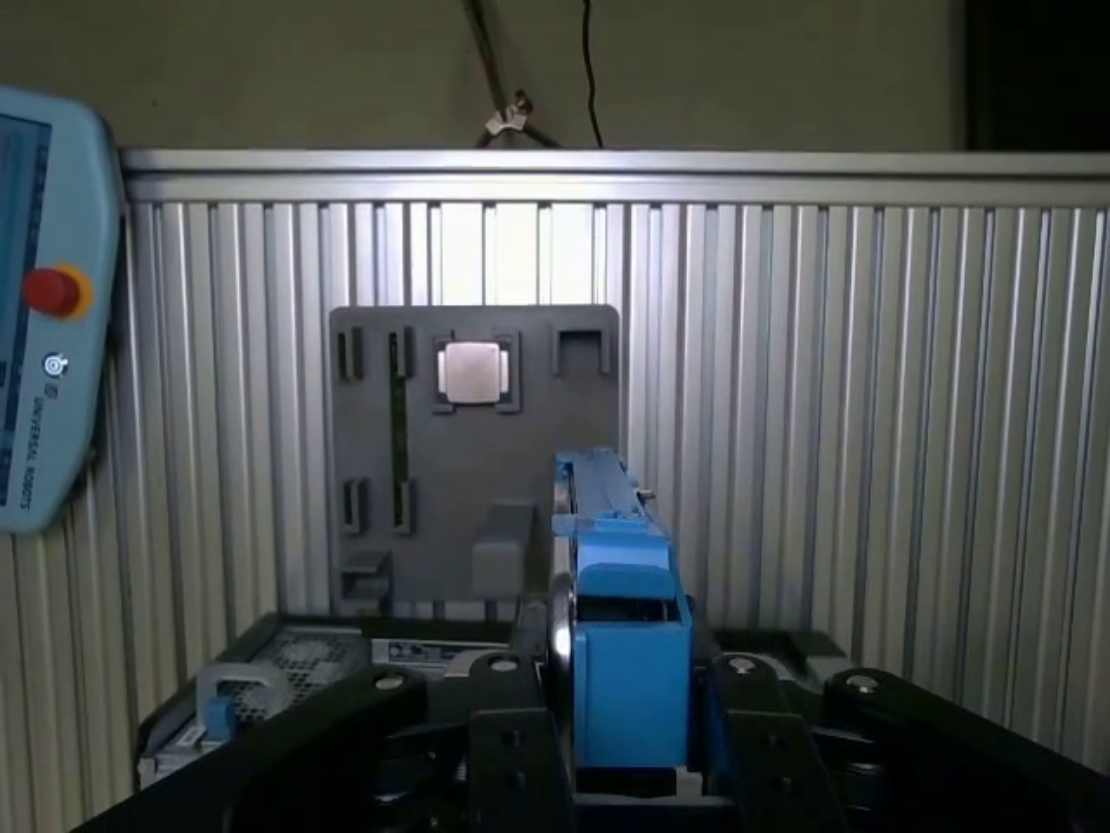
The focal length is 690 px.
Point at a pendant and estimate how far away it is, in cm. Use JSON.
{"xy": [44, 313], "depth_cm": 44.0}
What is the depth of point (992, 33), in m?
1.126
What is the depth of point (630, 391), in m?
0.492
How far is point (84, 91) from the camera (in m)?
1.219
